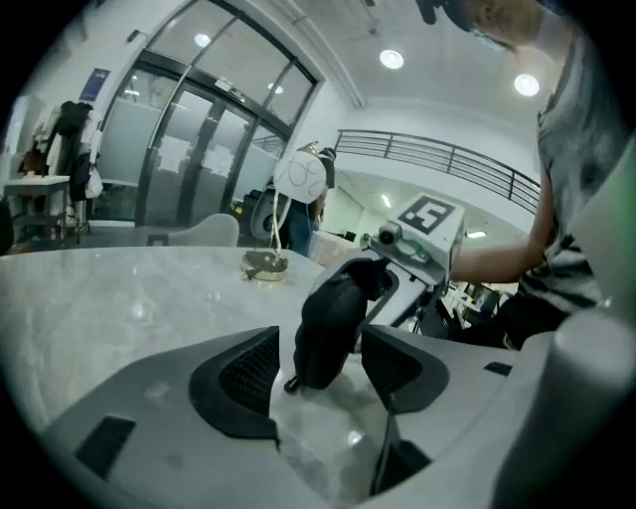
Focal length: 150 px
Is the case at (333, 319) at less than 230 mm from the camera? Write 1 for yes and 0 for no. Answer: 1
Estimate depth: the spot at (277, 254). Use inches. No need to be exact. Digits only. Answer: 16
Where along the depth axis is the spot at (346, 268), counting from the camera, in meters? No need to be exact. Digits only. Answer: 0.18
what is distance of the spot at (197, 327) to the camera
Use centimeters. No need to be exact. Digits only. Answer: 18
